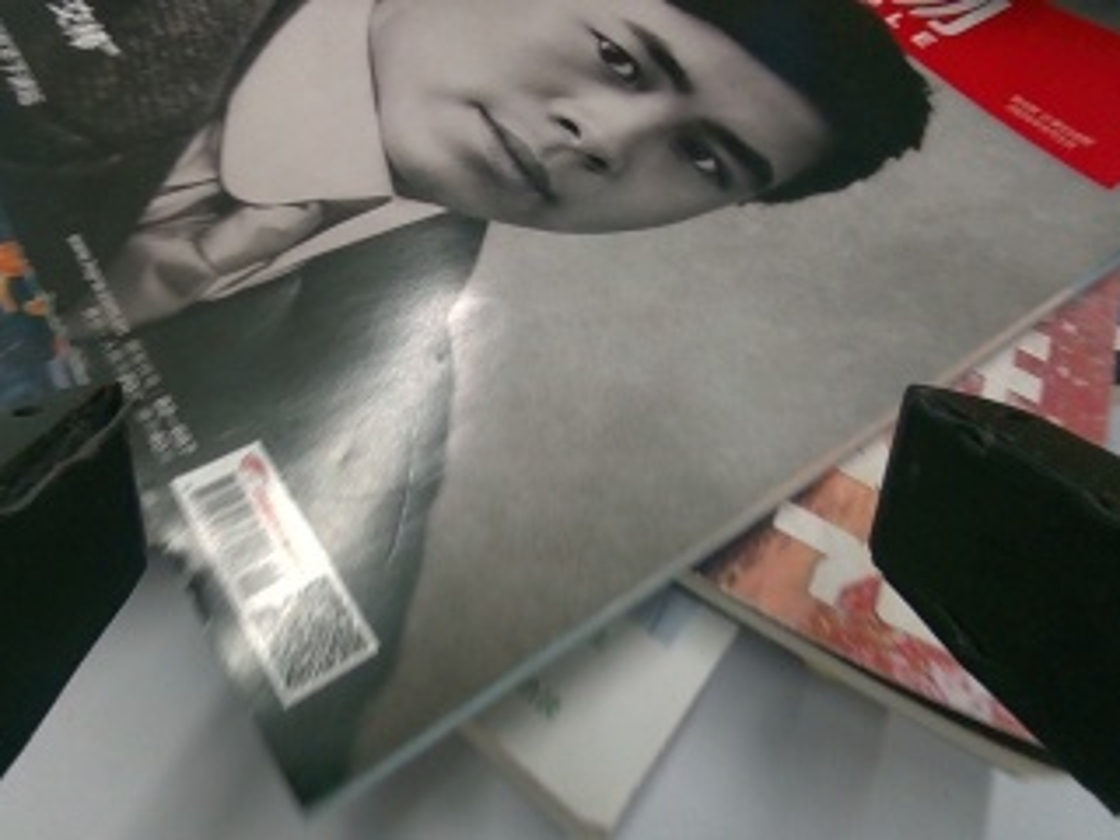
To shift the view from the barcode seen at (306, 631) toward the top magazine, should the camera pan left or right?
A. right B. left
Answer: A
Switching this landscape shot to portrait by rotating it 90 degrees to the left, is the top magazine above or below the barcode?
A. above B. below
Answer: A
